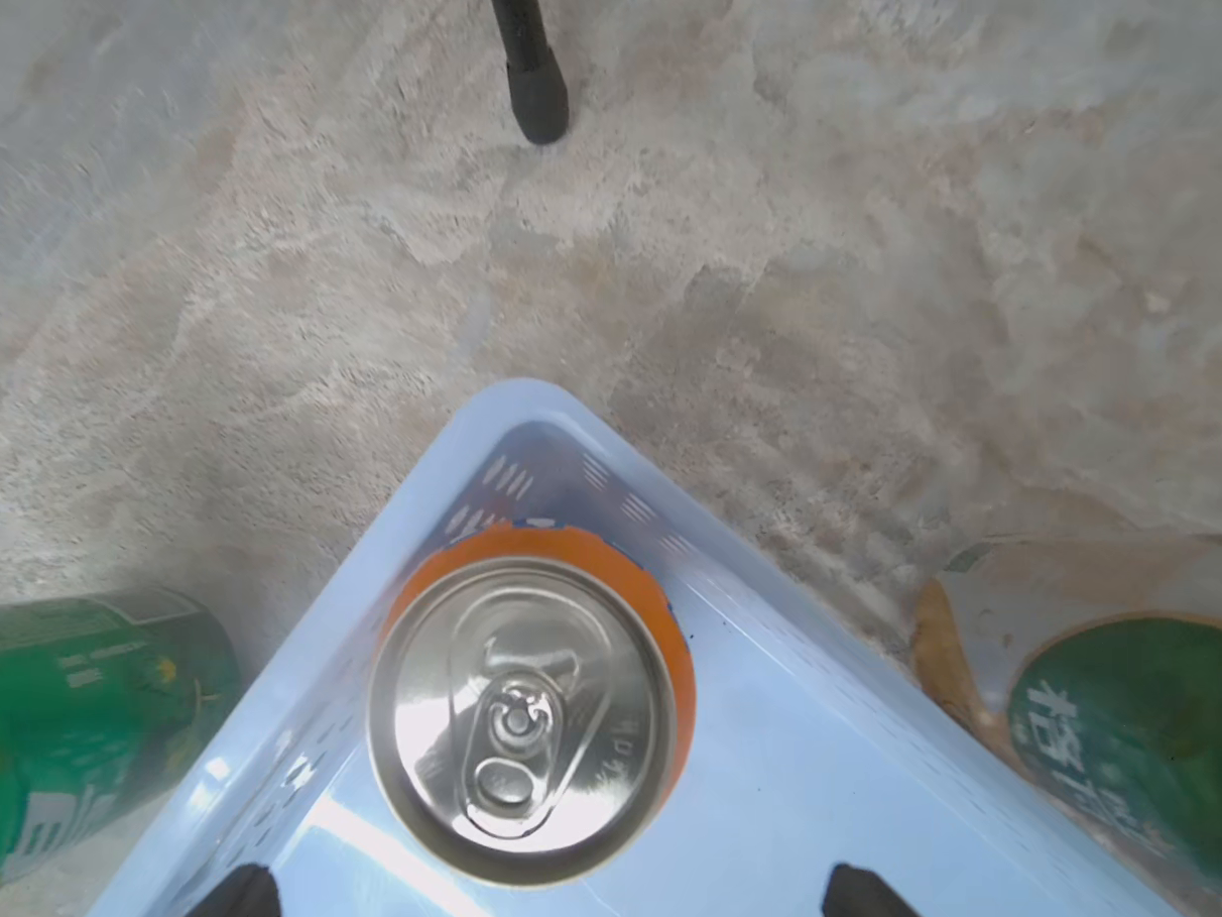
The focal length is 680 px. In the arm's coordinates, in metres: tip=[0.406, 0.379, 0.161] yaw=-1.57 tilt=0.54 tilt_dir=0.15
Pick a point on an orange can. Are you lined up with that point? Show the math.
Orange can: pixel (520, 716)
Going straight down, the gripper lands at: (568, 820)
Error right in the image ≈ -0.009 m
Error up in the image ≈ 0.017 m
Image right, in the arm's axes = (cos(yaw), sin(yaw)) = (cos(-1.57), sin(-1.57)) = (0.001, -1.000)
Image up, in the arm's axes = (-sin(yaw), cos(yaw)) = (1.000, 0.001)
Move = error right · image right + error up · image up = -0.009 · (0.001, -1.000) + 0.017 · (1.000, 0.001) = (0.017, 0.009) m
New position = tip + move = (0.406, 0.379) + (0.017, 0.009) = (0.423, 0.388) m
Distance to move = √(0.017² + 0.009²) = 0.019 m
Lined up (within 0.02 m)? 0.019 < 0.02, so yes
